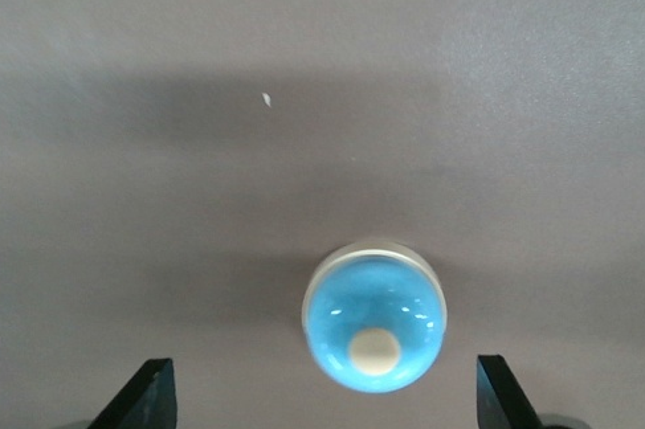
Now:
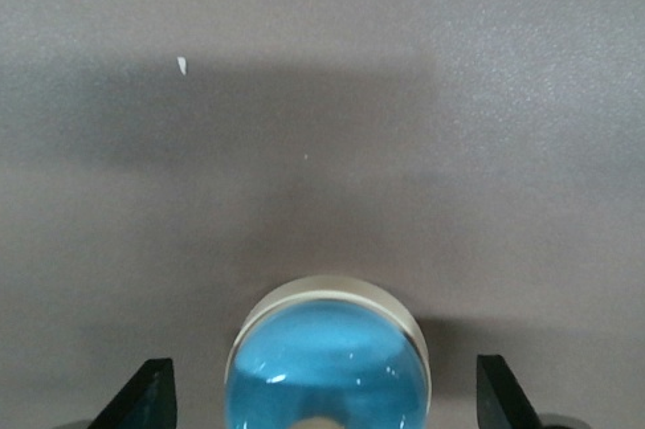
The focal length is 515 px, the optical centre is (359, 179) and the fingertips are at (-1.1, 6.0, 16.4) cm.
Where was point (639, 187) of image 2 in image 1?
[585, 171]
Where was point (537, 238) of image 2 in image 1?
[516, 209]
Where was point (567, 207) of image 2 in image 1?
[535, 186]
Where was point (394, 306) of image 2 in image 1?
[417, 259]
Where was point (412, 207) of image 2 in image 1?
[428, 190]
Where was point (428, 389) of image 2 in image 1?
[442, 313]
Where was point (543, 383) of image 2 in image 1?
[524, 311]
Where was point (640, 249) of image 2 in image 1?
[588, 214]
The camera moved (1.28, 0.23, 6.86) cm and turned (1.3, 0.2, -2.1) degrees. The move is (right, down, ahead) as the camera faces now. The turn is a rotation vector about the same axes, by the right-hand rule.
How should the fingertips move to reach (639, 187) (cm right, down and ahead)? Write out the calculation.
In image 1: (585, 171)
Lens distortion: small
Corrected for the turn = (585, 171) rotated by (-1.3, -0.2, 2.1) degrees = (583, 191)
Disparity in x = 583 - 639 = -56 px
Pixels from centre = 583 - 359 = 224 px
Depth = (focal length · move right - pixels from centre · move ahead) / disparity = (515 · 1.28 - 224 · 6.86) / (-56) = (659.2 - 1536.64) / (-56) = -877.44 / (-56) = 15.7 cm
Right of the camera = (x - centre x) · depth / focal length = (639 - 359) · 15.7 / 515 = 8.5 cm
Down from the camera = (y - centre y) · depth / focal length = (187 - 179) · 15.7 / 515 = 0.2 cm
From the fingertips = (right, down, depth) - fingertips = (8.5, 0.2, 15.7) - (-1.1, 6.0, 16.4) = (9.6, -5.8, -0.7) cm
If I closed now, would that point be between the fingertips? no
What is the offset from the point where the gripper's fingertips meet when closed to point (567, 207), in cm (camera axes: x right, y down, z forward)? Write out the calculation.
In image 1: (535, 186)
Lens distortion: small
Corrected for the turn = (535, 186) rotated by (-1.3, -0.2, 2.1) degrees = (533, 204)
Disparity in x = 533 - 567 = -34 px
Pixels from centre = 533 - 359 = 174 px
Depth = (focal length · move right - pixels from centre · move ahead) / disparity = (515 · 1.28 - 174 · 6.86) / (-34) = (659.2 - 1193.64) / (-34) = -534.44 / (-34) = 15.7 cm
Right of the camera = (x - centre x) · depth / focal length = (567 - 359) · 15.7 / 515 = 6.3 cm
Down from the camera = (y - centre y) · depth / focal length = (207 - 179) · 15.7 / 515 = 0.9 cm
From the fingertips = (right, down, depth) - fingertips = (6.3, 0.9, 15.7) - (-1.1, 6.0, 16.4) = (7.4, -5.1, -0.7) cm
If I closed now, would that point be between the fingertips? no
